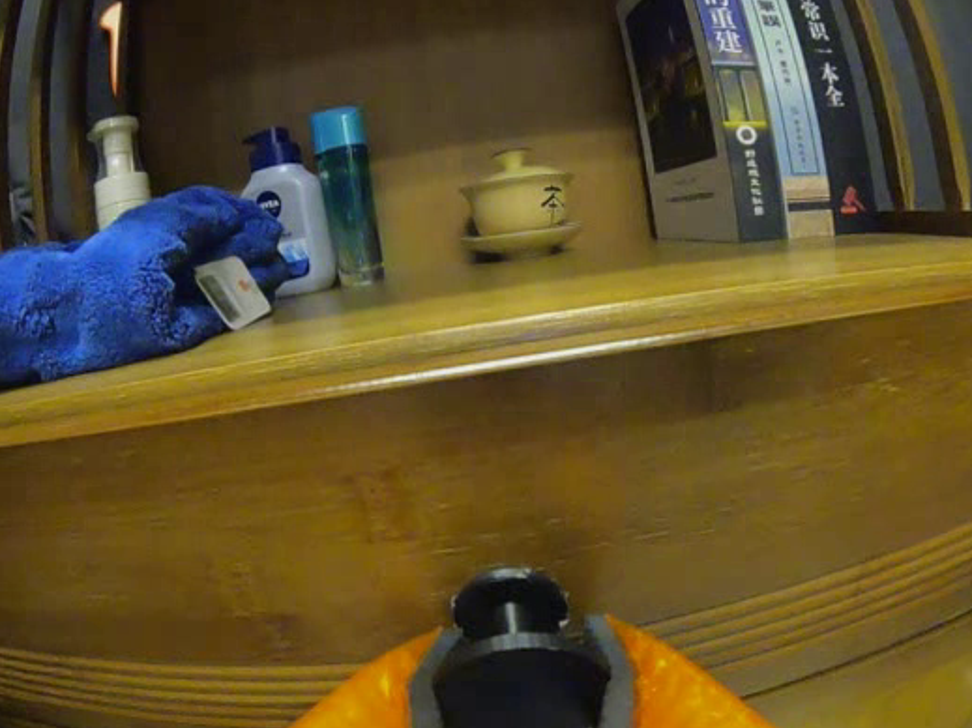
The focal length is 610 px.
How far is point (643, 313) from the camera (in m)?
0.143
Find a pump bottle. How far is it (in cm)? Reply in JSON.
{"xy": [118, 171], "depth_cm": 35.8}
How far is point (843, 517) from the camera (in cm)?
15.7
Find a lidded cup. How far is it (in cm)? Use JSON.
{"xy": [515, 199], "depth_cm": 40.0}
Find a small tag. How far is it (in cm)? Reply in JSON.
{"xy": [233, 291], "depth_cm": 25.1}
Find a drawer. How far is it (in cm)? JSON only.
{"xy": [354, 517], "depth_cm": 14.1}
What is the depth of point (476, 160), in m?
0.474
